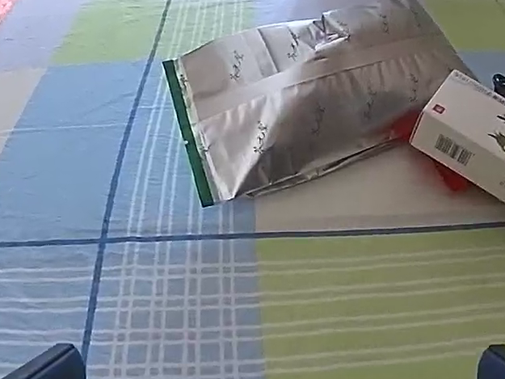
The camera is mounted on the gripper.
(1) The silver foil bag: how wide?
Solution: 7.8cm, roughly.
(2) dist the silver foil bag @ (275,105) to the white box @ (503,149)?
Solution: That's roughly 11.2cm.
